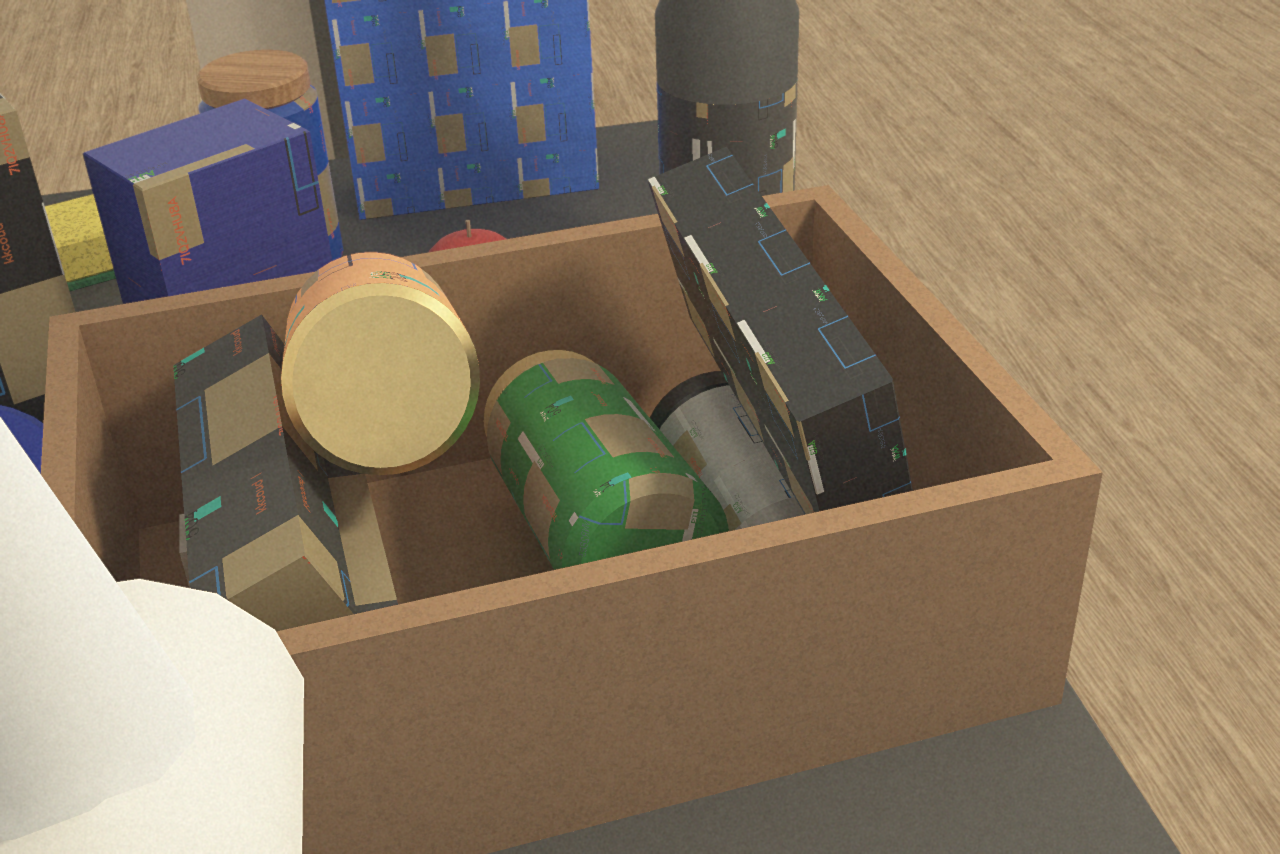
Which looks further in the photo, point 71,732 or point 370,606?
point 370,606

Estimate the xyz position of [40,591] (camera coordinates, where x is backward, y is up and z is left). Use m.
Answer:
(-0.275, -0.031, 0.112)

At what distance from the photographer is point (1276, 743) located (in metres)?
1.587

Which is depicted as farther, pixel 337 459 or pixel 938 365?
pixel 938 365

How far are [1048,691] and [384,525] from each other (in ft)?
1.054

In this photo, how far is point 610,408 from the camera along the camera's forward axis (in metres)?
0.642

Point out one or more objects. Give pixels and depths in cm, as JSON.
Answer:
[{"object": "can", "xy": [377, 365], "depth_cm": 55.2}]

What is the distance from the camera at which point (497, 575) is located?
2.265 feet

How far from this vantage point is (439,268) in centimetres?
69.9

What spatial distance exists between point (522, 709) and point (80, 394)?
0.808ft

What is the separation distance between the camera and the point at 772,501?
61.5 cm

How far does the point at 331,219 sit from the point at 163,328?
0.882 ft

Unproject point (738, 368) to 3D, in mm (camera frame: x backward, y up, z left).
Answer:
(-619, 24, -41)

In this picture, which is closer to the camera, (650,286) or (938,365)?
(938,365)

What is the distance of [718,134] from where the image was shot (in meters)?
0.776

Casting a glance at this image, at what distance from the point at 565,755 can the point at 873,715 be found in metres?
0.126

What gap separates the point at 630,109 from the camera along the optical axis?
10.049ft

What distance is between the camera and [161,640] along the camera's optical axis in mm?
334
